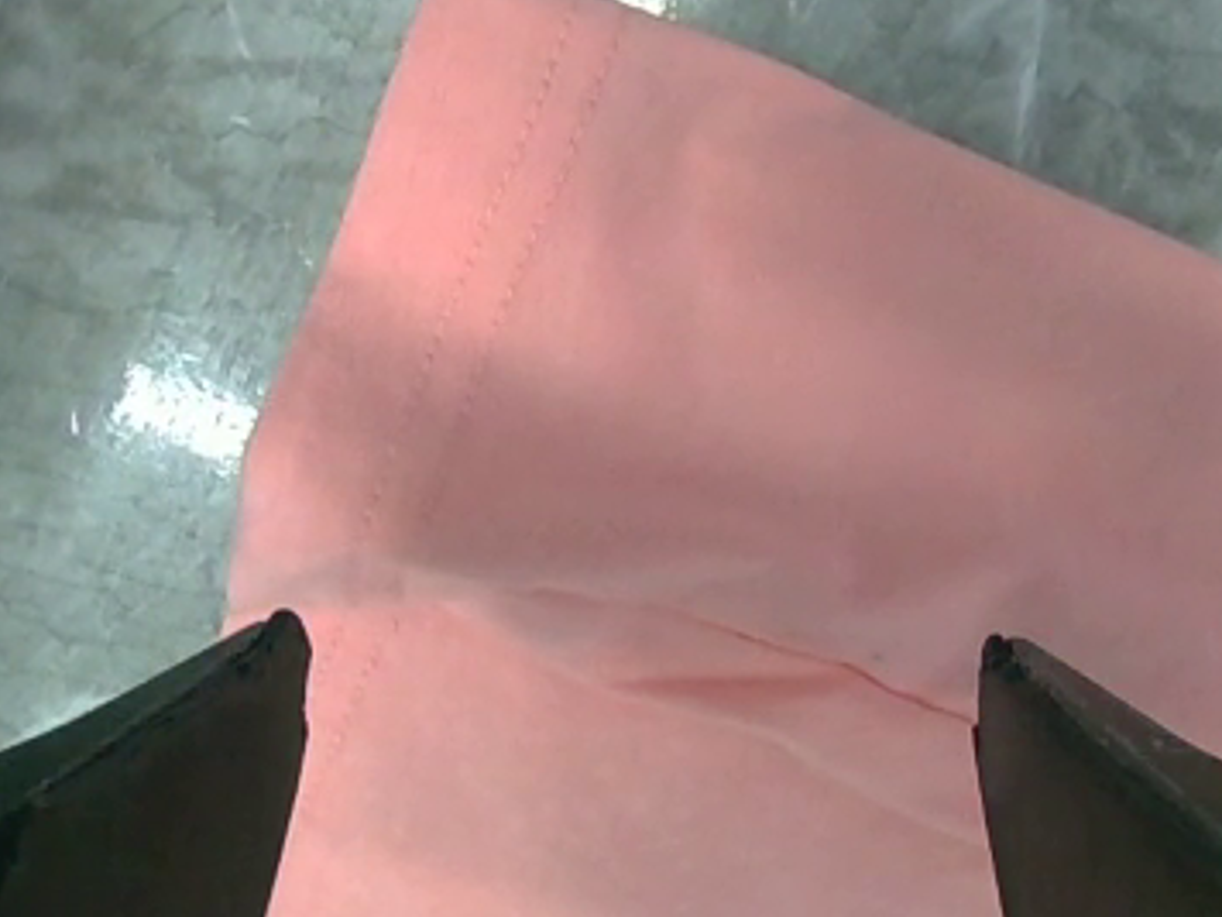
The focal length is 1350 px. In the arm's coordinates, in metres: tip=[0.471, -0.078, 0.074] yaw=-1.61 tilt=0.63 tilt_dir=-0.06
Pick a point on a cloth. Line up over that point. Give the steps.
Cloth: pixel (708, 396)
Going straight down, the gripper lands at: (651, 519)
Offset right in the image ≈ 0.009 m
Offset up in the image ≈ 0.019 m
Image right, in the arm's axes = (cos(yaw), sin(yaw)) = (cos(-1.61), sin(-1.61)) = (-0.039, -0.999)
Image up, in the arm's axes = (-sin(yaw), cos(yaw)) = (0.999, -0.039)
Move = offset right × image right + offset up × image up = 0.009 × (-0.039, -0.999) + 0.019 × (0.999, -0.039) = (0.019, -0.010) m
Target = tip + move = (0.471, -0.078) + (0.019, -0.010) = (0.490, -0.088) m
Length of the move = √(0.019² + (-0.010)²) = 0.021 m
Lined up before the move (within 0.02 m)? 0.021 ≥ 0.02, so no
